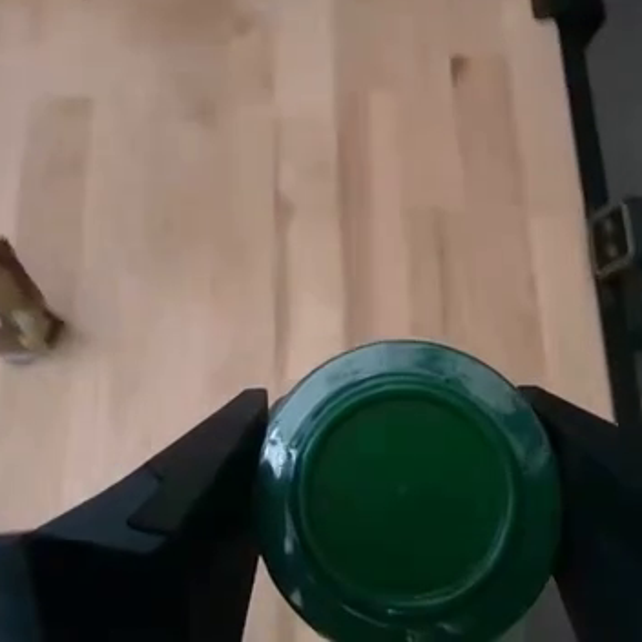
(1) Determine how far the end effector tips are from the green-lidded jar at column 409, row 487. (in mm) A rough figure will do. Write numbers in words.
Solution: Twenty-nine millimetres
